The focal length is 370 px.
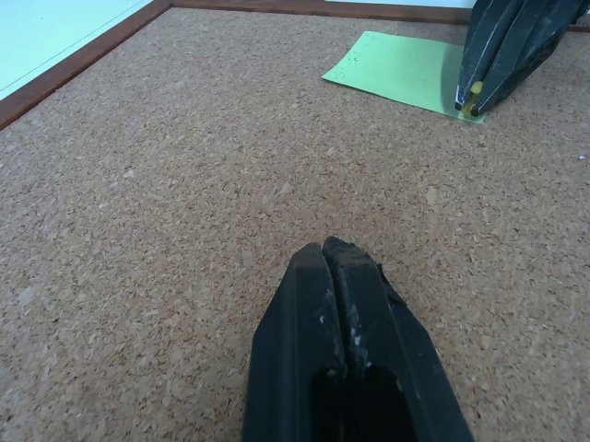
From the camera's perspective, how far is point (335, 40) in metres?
0.20

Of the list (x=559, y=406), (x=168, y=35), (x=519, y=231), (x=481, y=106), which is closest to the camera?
(x=559, y=406)

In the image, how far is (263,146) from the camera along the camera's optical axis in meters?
0.14

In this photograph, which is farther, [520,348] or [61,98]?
[61,98]

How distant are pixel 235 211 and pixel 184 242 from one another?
20 mm

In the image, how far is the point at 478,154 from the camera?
133mm

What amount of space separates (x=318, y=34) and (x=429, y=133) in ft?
0.35

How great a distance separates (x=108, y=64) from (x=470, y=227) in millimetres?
207

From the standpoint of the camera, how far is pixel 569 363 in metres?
0.08

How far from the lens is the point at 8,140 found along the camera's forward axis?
16.5cm

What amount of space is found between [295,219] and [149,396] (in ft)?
0.21

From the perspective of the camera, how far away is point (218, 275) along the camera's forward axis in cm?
10.8

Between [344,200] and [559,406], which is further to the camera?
[344,200]

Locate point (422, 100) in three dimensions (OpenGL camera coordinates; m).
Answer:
(0.055, 0.053, -0.157)

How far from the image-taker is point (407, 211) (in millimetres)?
118

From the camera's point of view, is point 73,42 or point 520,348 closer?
point 520,348

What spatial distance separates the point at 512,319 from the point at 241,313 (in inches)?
2.80

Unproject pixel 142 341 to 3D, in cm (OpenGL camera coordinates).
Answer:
(-4.1, -3.2, -9.7)

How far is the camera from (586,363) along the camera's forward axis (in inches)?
3.30

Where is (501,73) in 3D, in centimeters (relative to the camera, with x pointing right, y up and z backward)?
(7.7, 5.6, -13.4)

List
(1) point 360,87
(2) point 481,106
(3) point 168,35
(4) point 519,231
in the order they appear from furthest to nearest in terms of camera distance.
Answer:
(3) point 168,35 → (1) point 360,87 → (2) point 481,106 → (4) point 519,231

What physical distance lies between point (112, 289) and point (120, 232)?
0.073 feet

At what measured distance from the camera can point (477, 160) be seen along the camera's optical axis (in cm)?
13.1
